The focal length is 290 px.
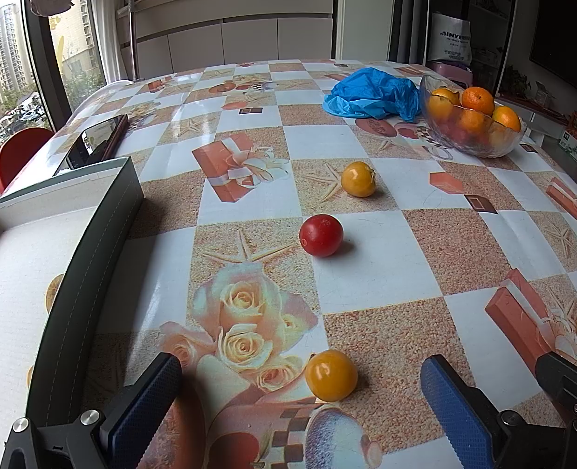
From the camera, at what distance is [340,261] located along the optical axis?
0.149m

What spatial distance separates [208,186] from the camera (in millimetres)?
199

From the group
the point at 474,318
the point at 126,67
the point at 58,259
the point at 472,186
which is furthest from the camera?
the point at 126,67

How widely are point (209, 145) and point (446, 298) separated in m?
0.224

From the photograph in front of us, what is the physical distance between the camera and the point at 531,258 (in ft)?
0.486

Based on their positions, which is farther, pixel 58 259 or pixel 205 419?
pixel 58 259

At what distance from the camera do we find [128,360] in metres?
0.110

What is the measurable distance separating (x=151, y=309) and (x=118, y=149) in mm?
229

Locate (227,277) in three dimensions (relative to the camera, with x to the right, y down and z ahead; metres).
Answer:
(-0.031, 0.021, 0.143)

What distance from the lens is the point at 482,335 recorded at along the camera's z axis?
11.3cm

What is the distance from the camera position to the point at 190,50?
126.2 centimetres

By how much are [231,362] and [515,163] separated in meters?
0.342

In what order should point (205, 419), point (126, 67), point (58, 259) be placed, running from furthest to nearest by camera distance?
point (126, 67) > point (58, 259) > point (205, 419)

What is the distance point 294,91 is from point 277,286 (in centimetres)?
31.5

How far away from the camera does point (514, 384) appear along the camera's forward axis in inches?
3.61

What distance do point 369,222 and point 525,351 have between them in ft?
0.391

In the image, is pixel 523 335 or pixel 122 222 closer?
pixel 523 335

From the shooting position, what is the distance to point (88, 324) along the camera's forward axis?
115 mm

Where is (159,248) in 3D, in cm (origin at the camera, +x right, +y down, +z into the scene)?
(-7.7, 0.6, 15.9)

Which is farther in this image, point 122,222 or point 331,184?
point 331,184

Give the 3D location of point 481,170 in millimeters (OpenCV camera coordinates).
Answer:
(181, -67, 226)

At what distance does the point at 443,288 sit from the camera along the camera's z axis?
0.439 ft

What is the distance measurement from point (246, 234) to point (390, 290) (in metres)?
0.085
